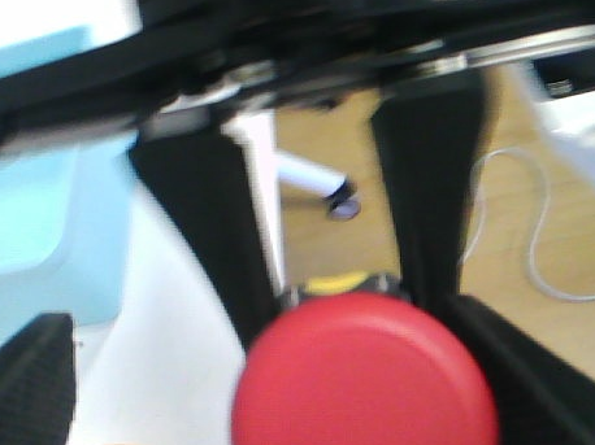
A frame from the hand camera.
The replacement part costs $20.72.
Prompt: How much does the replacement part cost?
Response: $20.72

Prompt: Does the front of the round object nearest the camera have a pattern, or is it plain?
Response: Its front looks plain and smooth, with no clear pattern.

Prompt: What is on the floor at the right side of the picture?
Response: A thin white cable

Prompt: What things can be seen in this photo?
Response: A round red object, black gripper fingers, a light blue container, a white surface, a caster wheel, a white cable and a tan floor.

